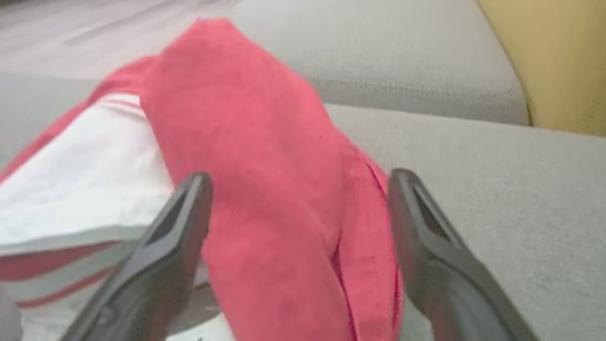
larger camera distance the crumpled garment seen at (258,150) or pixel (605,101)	Pixel (605,101).
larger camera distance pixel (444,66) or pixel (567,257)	Pixel (444,66).
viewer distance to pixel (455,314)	73 mm.
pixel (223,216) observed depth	179 mm.
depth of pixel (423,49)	627 mm.
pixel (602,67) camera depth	476 mm.
